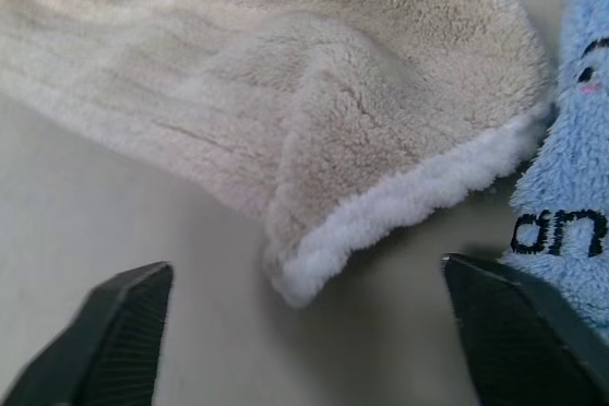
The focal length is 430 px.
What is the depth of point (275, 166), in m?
0.109
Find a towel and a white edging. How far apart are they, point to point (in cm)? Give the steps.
Towel: at (341, 108), depth: about 10.1 cm
White edging: at (403, 199), depth: about 9.1 cm
Offset in the image plane: about 2.5 cm
Depth offset = 10.1 - 9.1 = 1.0 cm
Distance = sqrt(offset in the image plane^2 + depth offset^2) = sqrt(2.5^2 + 1.0^2) = 2.7 cm
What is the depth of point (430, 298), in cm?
10.1
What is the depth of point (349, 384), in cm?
10.3
